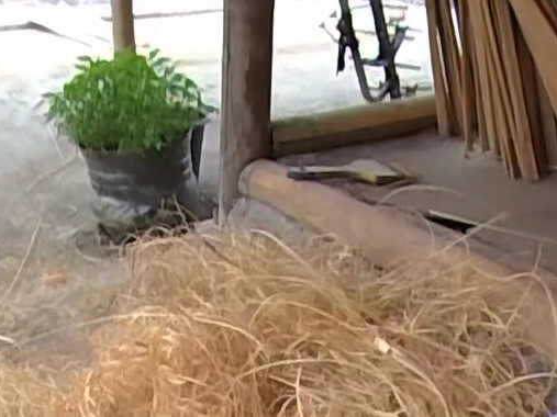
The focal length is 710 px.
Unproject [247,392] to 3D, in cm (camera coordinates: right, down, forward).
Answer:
(-3.7, 22.0, 85.0)

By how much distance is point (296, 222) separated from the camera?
1.177 metres

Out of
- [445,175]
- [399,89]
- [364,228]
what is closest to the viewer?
[364,228]

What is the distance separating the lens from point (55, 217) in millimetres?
1636

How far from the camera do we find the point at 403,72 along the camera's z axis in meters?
1.676

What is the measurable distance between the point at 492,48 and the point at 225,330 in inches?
32.62

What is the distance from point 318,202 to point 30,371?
1.589ft

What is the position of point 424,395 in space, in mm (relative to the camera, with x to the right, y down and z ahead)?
(151, 194, 741)

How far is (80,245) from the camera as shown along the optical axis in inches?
58.75

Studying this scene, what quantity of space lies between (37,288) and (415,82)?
1.024m

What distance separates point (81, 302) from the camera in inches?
46.07

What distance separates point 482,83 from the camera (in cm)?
142.9

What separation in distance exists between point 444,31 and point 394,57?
0.284 metres

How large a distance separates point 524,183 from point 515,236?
0.251 m

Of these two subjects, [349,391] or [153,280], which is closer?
[349,391]

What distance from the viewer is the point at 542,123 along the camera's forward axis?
137.8cm

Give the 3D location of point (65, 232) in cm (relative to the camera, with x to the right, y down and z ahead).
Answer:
(-46.4, 5.1, 153.6)

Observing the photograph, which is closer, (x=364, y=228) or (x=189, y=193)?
(x=364, y=228)

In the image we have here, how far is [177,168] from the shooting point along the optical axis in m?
1.496

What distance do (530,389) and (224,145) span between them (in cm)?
69.9

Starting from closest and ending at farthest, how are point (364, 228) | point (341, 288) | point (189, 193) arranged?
point (341, 288)
point (364, 228)
point (189, 193)

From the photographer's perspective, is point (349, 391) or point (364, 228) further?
point (364, 228)

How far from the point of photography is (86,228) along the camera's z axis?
5.056 ft
